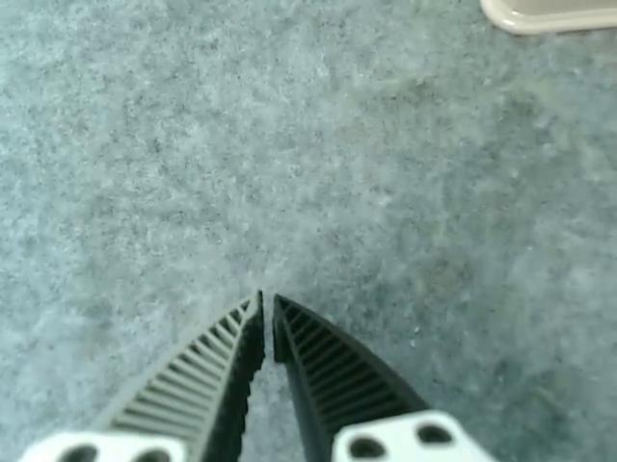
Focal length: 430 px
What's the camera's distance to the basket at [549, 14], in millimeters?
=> 157 millimeters
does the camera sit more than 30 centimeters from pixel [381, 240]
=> No
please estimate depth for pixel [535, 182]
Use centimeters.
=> 15.0 centimeters
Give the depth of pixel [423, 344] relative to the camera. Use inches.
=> 5.7 inches
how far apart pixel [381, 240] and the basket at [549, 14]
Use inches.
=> 4.0 inches
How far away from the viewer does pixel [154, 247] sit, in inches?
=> 6.4 inches
